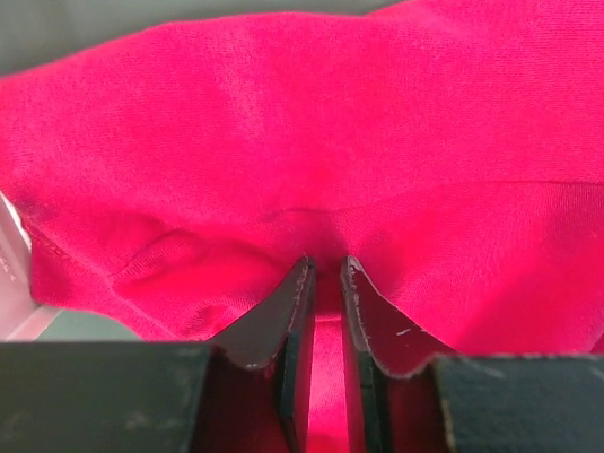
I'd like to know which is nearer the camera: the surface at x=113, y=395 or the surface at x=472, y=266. The surface at x=113, y=395 is closer to the camera.
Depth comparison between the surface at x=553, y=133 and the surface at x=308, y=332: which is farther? The surface at x=553, y=133 is more distant.
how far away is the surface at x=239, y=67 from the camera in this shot The camera is 0.118 meters from the surface at x=239, y=67.
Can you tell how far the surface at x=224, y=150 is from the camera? I'd say 0.126 meters.
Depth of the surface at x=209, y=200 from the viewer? It's roughly 0.131 meters from the lens.
